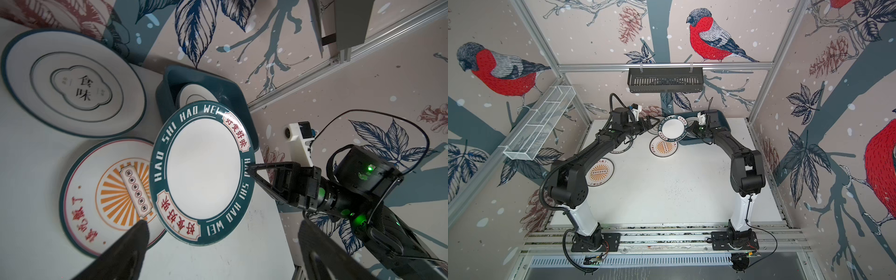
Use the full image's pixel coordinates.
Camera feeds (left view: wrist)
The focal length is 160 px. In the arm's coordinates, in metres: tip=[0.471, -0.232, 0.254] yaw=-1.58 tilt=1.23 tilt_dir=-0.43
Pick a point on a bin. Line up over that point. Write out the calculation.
Bin: pixel (165, 102)
Going straight down, the gripper lands at: (97, 238)
Offset right in the image ≈ 0.023 m
Offset up in the image ≈ 0.224 m
Image right, in the arm's axes = (cos(yaw), sin(yaw)) = (cos(-1.58), sin(-1.58)) = (-0.009, -1.000)
Image up, in the arm's axes = (-sin(yaw), cos(yaw)) = (1.000, -0.009)
Move = offset right * image right + offset up * image up = 0.023 * (-0.009, -1.000) + 0.224 * (1.000, -0.009) = (0.224, -0.025) m
Target = tip + move = (0.471, -0.232) + (0.224, -0.025) = (0.695, -0.257) m
Length of the move = sqrt(0.224^2 + (-0.025)^2) = 0.225 m
Lined up before moving (within 0.02 m)? 0.225 >= 0.02, so no
